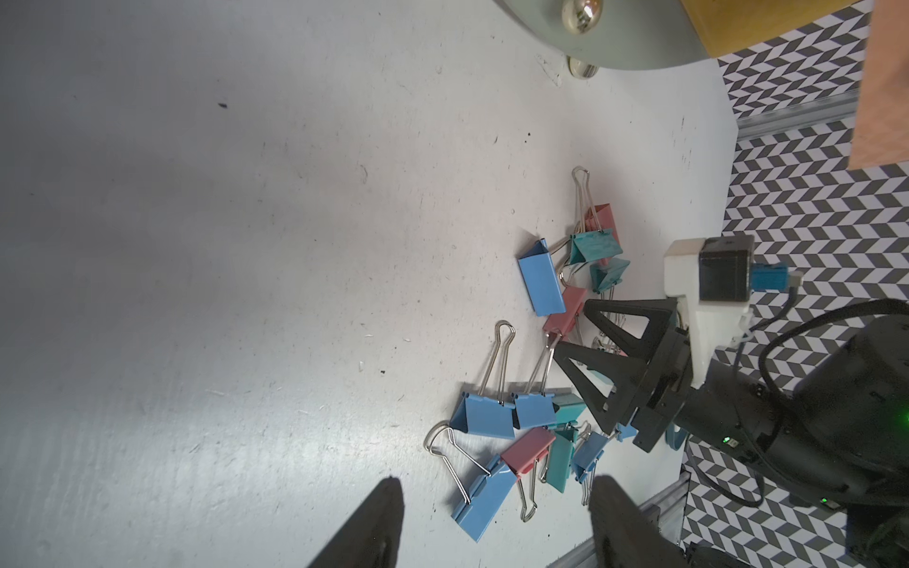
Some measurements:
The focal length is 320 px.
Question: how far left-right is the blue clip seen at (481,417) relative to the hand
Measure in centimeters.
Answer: Right: 0.1 cm.

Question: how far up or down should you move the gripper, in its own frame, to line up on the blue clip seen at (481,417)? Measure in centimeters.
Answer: Down: 8.3 cm.

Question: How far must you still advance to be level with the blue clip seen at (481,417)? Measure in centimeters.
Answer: 10.6 cm.

